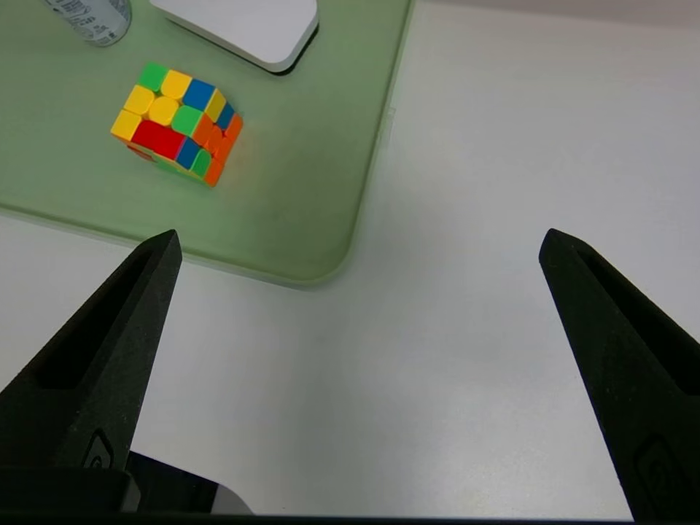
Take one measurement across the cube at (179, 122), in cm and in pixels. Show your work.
Actual size ≈ 7.6 cm
Endpoints: (126, 99), (232, 146)
Size in pixels = √((232 − 126)² + (146 − 99)²) = 116 px
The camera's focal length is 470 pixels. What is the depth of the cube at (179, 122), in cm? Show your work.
Depth = focal length × actual size ÷ size in pixels = 470 × 7.6 ÷ 116 = 30.8 cm
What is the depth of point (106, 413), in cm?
7.8
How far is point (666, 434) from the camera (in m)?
0.073
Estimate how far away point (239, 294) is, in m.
0.336
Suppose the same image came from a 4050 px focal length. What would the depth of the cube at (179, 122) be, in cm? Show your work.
Depth = focal length × actual size ÷ size in pixels = 4050 × 7.6 ÷ 116 = 265.3 cm
